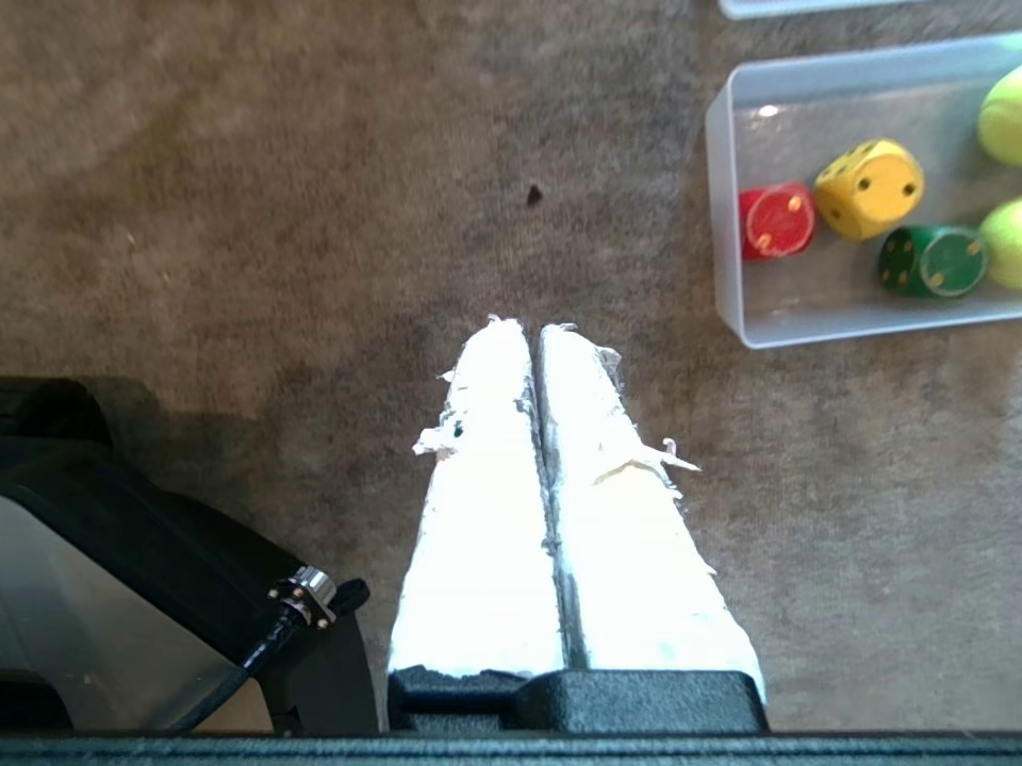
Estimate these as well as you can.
will need to grip the red die at column 774, row 205, how wide is it

around 4.9 cm

Please estimate how far the red die at column 774, row 205 lies from the green die at column 930, row 264.

around 11.6 cm

Give me the range from the camera to the red die at column 774, row 205.

around 44.8 cm

How far is the green die at column 930, row 264 from me, looking through this camera?

around 45.6 cm

